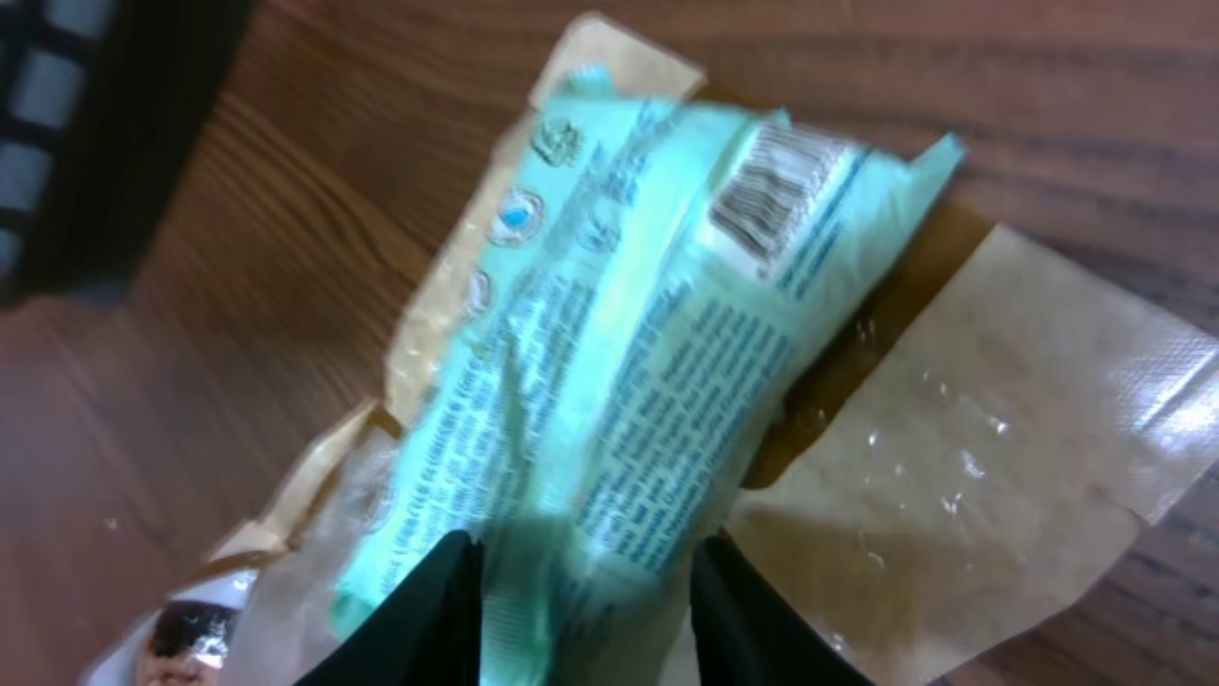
Before I do anything, I need to know how wide the barcode is. Use millimetres.
13
How far into the scene is the barcode, counting from the camera? Use millimetres.
99
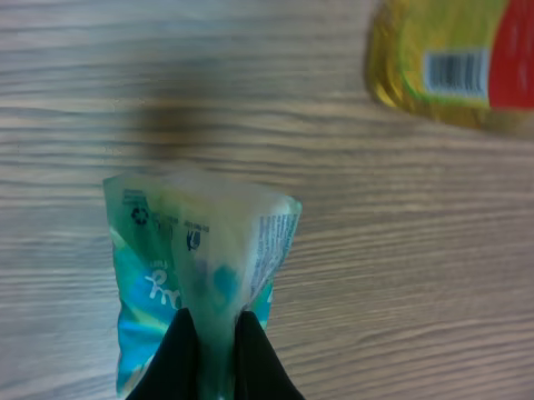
Before I do anything, I need to know how wide the white barcode label is. Use millimetres.
15
How far into the scene is the green packet, counting from the camera? Use millimetres.
83
